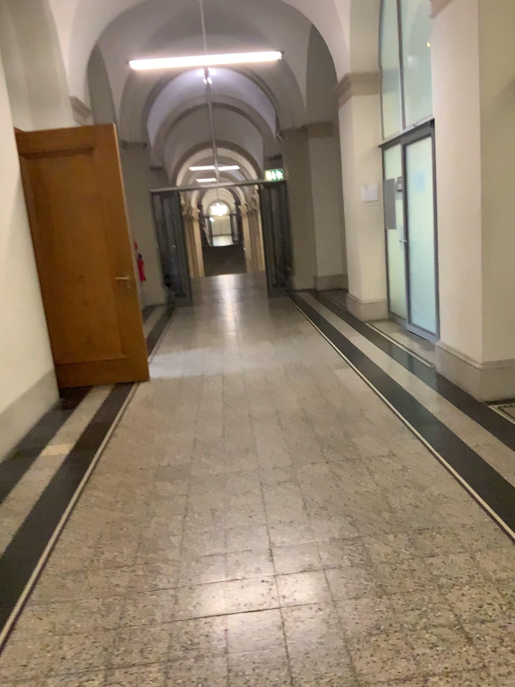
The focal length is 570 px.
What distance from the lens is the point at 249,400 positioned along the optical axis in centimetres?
459

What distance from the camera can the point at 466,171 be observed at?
392 cm

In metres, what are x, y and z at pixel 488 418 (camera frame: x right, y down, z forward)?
(1.50, 0.50, 3.72)

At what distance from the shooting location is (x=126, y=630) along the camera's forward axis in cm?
207

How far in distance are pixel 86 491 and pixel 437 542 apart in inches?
75.2

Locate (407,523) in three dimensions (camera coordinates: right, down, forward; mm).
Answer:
(681, 829, 2602)

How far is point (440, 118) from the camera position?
4258 mm

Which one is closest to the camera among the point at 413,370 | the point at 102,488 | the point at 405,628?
the point at 405,628

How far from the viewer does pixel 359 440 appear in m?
3.60

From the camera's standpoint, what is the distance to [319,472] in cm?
319

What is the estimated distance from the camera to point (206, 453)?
11.8 ft

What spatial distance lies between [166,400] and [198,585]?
2.58 meters

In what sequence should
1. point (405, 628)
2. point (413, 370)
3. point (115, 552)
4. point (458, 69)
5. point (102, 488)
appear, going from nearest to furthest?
point (405, 628) → point (115, 552) → point (102, 488) → point (458, 69) → point (413, 370)

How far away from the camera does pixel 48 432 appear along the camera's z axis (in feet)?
13.9

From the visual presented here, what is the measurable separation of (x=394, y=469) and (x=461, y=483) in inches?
14.5

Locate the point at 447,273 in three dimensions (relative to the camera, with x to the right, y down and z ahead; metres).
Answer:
(1.45, -0.52, 4.36)

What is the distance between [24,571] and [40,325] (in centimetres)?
261

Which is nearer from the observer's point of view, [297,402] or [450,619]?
[450,619]

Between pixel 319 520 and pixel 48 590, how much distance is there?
122cm

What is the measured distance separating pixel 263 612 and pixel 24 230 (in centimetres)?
380

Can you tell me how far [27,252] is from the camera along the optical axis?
4.69 metres

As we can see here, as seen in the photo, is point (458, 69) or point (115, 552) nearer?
point (115, 552)
